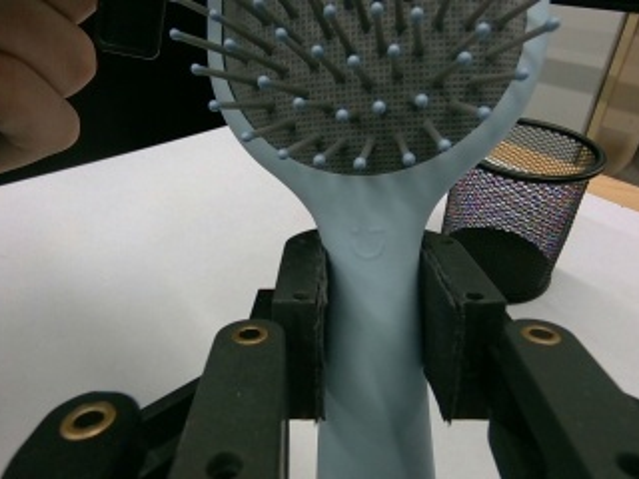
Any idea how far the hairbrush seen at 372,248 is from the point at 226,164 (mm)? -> approximately 396 mm
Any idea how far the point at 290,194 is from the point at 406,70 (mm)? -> approximately 332 mm
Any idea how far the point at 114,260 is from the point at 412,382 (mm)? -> approximately 300 mm
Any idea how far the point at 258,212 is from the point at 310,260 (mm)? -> approximately 302 mm
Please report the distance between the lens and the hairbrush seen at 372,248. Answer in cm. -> approximately 9.0 cm
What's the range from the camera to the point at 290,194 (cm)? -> approximately 41.1 cm
